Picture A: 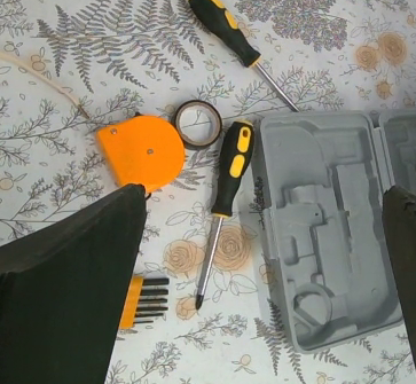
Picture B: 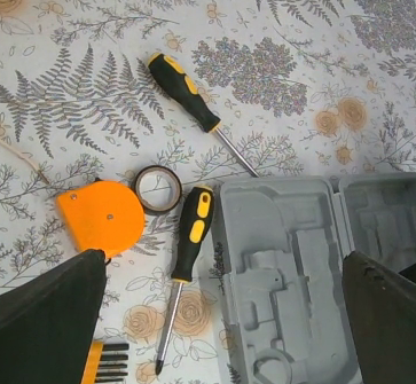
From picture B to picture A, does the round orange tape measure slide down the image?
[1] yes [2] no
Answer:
2
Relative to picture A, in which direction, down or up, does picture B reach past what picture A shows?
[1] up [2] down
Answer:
1
